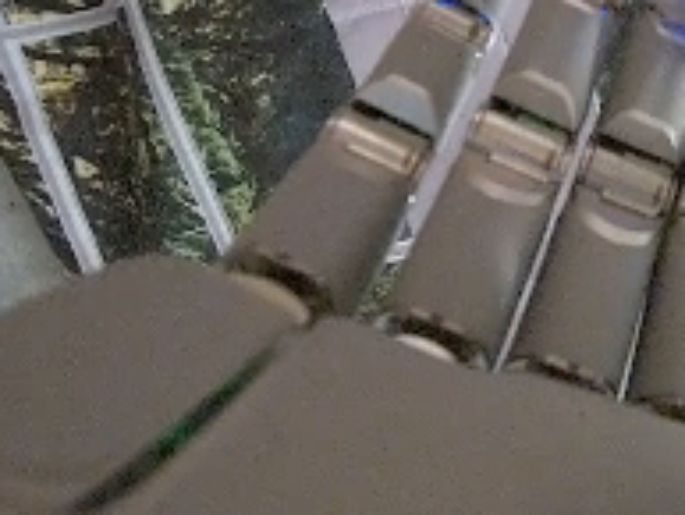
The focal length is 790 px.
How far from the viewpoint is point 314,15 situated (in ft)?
1.773

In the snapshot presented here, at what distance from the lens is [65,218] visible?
2.263ft

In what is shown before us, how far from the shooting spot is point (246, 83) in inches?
22.73

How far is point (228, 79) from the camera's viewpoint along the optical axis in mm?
582

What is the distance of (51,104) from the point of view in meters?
0.664

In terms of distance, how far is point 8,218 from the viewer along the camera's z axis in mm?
735

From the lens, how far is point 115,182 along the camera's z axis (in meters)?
0.667

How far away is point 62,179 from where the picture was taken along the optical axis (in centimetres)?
67.8

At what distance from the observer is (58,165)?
67.5 centimetres
